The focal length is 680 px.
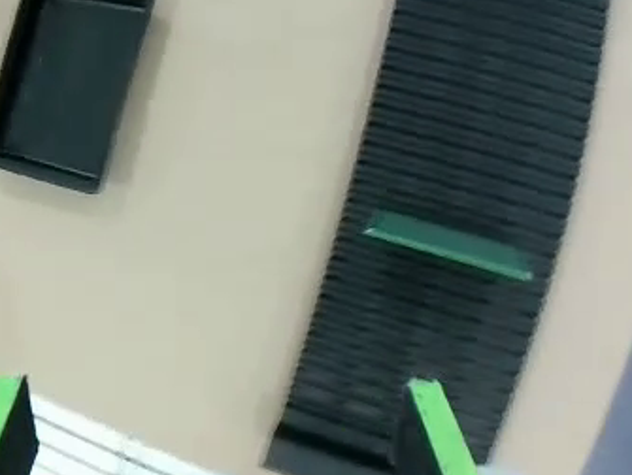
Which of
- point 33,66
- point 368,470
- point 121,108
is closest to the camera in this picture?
point 368,470

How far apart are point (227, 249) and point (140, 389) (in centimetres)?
15.2

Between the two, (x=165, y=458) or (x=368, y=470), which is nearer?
(x=368, y=470)

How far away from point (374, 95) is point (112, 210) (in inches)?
10.01

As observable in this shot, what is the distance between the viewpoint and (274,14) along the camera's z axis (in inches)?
22.32

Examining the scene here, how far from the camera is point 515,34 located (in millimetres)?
518

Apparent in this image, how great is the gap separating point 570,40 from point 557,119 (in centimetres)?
6.7

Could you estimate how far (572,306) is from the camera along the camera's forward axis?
537 mm

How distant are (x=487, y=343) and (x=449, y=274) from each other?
6.4cm

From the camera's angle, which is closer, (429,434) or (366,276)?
(429,434)

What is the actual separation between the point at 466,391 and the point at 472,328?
0.051 m

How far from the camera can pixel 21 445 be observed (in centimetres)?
11.8

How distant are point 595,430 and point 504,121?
0.273 meters

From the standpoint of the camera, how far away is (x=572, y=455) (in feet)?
1.769

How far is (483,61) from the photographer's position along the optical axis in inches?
20.62

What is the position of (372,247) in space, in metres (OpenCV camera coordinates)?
(0.046, 0.008, 0.542)

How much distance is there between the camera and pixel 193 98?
1.896 ft

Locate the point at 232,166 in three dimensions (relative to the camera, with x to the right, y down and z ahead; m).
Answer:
(-0.071, -0.061, 0.575)

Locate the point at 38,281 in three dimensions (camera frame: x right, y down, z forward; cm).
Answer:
(-26.1, 4.4, 60.0)

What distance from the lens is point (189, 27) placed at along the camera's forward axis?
0.578 m

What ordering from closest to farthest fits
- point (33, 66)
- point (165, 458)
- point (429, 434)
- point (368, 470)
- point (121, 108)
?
point (429, 434)
point (368, 470)
point (121, 108)
point (33, 66)
point (165, 458)

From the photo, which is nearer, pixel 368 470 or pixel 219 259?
pixel 368 470

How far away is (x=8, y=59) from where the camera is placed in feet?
1.880
